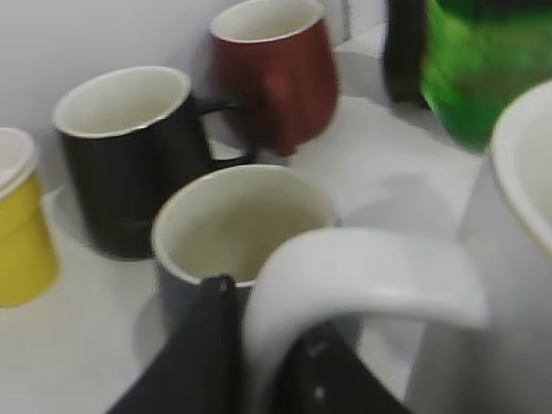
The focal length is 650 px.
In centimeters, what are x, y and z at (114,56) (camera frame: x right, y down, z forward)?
(-11.6, -10.9, 45.7)

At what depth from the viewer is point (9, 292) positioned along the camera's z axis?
0.369 meters

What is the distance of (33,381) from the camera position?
1.088 ft

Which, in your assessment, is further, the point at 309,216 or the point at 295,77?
the point at 295,77

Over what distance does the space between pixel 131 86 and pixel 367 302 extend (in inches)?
13.21

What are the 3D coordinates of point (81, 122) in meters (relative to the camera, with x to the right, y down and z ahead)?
(-0.117, -0.051, 0.383)

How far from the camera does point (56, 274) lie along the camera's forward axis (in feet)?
1.278

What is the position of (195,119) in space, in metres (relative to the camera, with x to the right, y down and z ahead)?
(-0.047, -0.051, 0.377)

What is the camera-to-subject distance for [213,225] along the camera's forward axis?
1.022 feet

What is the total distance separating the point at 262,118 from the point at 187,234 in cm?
15.7

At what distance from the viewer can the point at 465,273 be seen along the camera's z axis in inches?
4.01

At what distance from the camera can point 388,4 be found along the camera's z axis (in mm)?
452

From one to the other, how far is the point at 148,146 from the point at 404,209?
0.156 m

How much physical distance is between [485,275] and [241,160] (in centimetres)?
32.5

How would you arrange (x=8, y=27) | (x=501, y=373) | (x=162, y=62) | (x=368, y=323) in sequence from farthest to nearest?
(x=162, y=62) > (x=8, y=27) > (x=368, y=323) > (x=501, y=373)

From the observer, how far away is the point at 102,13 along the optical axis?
436 mm

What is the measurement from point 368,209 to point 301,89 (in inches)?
3.73

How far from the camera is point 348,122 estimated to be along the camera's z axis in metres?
0.480

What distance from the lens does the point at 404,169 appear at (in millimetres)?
425

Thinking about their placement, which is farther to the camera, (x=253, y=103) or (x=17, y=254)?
(x=253, y=103)

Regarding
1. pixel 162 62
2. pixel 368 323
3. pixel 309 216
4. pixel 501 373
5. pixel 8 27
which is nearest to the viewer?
pixel 501 373

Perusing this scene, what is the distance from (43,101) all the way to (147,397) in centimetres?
39.6

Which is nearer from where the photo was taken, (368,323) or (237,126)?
(368,323)
